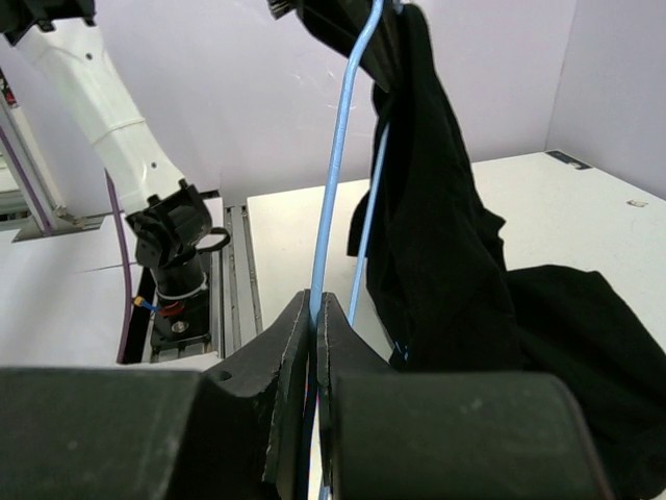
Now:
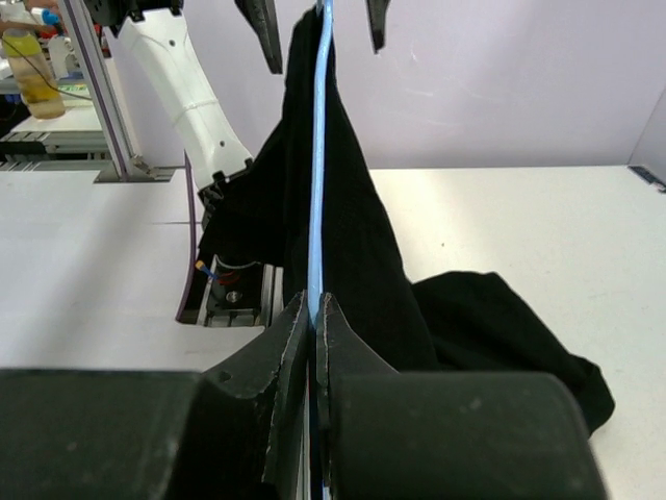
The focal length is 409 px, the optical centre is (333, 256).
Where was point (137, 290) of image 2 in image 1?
[70, 340]
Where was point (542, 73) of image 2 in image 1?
[452, 76]
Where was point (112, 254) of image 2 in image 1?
[39, 309]
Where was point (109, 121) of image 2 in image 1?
[24, 173]
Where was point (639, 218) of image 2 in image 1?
[564, 193]
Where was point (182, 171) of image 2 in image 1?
[111, 216]
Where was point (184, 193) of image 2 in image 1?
[115, 236]
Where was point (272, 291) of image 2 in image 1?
[219, 316]
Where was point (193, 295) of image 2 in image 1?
[133, 334]
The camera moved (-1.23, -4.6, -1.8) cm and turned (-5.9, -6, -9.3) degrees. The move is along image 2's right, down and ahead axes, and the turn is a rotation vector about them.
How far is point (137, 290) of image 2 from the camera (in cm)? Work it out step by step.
Same point in image 1: (70, 340)
Lens distortion: small
With the camera's turn undone = (70, 340) rotated by (5.9, 6, 9.3) degrees = (123, 256)
Shift in y = 256 - 290 = -34 px
Pixels from centre = 256 - 256 = 0 px
Depth = (focal length * move down - pixels from centre * move ahead) / shift = (409 * (-4.6) - 0 * (-1.8)) / (-34) = (-1881.4 - 0) / (-34) = -1881.4 / (-34) = 55.3 cm
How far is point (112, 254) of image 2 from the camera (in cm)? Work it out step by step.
Same point in image 1: (39, 309)
Lens distortion: small
With the camera's turn undone = (39, 309) rotated by (5.9, 6, 9.3) degrees = (99, 223)
Shift in y = 223 - 254 = -31 px
Pixels from centre = 223 - 256 = -33 px
Depth = (focal length * move down - pixels from centre * move ahead) / shift = (409 * (-4.6) - (-33) * (-1.8)) / (-31) = (-1881.4 - 59.4) / (-31) = -1940.8 / (-31) = 62.6 cm
